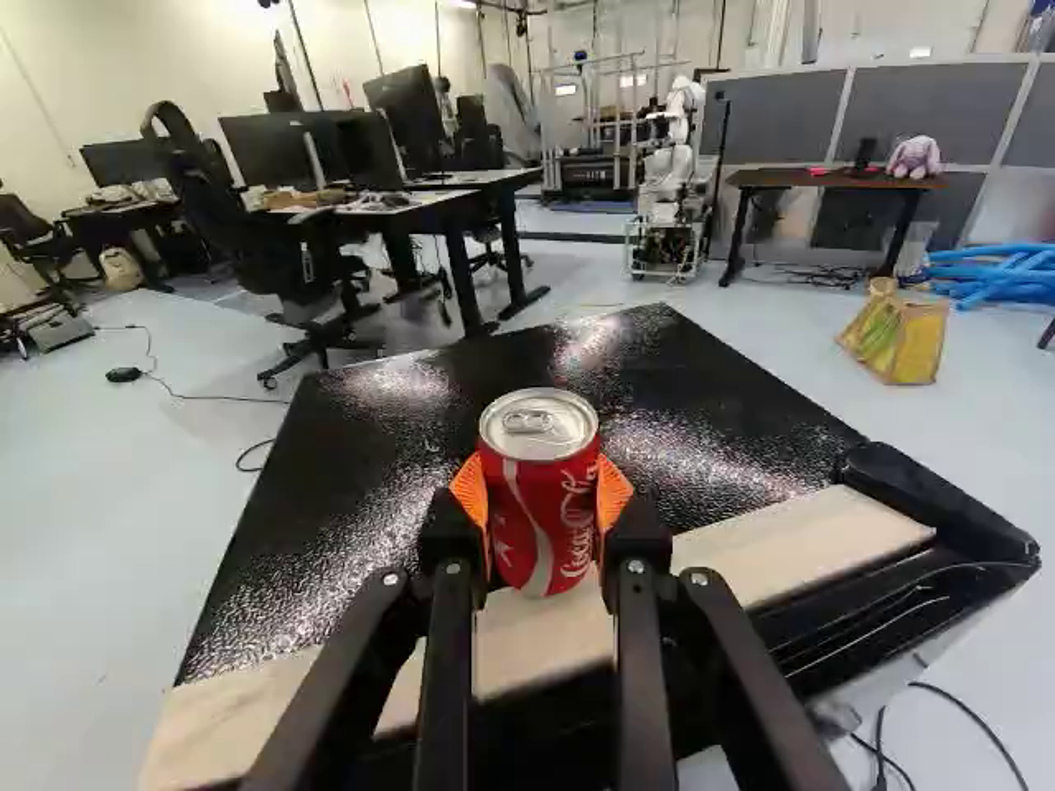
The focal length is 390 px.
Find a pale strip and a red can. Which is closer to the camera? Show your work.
Pale strip: at (826, 541), depth ≈ 23.3 cm
Red can: at (544, 521), depth ≈ 18.3 cm
Comparison: 18.3 < 23.3
Closer to the camera: red can
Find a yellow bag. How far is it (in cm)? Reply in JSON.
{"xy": [899, 338], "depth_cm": 161.1}
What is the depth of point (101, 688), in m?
0.899
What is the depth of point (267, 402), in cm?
191.8
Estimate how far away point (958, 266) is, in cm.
233.3
